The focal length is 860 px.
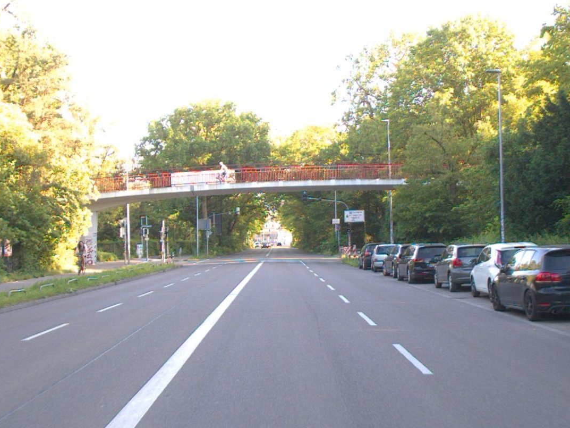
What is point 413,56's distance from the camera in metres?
76.8

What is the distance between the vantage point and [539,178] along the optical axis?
34527 millimetres

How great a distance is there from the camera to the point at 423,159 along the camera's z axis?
179ft

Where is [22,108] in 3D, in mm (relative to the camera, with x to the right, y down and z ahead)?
(-15958, -6096, 52261)

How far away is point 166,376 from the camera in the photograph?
32.0 ft

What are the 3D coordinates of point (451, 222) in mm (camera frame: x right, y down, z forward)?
(10629, 515, 54835)

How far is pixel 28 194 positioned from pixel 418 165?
78.0ft

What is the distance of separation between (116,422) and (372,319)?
409 inches

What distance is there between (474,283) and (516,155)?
14.4m

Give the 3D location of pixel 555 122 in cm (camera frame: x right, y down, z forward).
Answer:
(1173, -379, 3717)

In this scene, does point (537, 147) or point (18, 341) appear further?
point (537, 147)

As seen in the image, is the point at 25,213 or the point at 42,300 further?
the point at 25,213

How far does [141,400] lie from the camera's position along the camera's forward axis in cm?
833

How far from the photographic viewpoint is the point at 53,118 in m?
53.5

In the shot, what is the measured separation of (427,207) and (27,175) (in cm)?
2421

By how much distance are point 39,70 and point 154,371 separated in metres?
46.0

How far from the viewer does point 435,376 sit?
32.3 feet

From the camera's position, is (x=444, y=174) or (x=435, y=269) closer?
(x=435, y=269)

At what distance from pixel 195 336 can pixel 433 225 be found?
41.6 metres

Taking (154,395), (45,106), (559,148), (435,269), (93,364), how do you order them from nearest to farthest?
(154,395) → (93,364) → (435,269) → (559,148) → (45,106)

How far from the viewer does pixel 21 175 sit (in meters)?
46.3

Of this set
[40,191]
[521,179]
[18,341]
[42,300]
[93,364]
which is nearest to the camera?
[93,364]

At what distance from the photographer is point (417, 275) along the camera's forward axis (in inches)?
1292
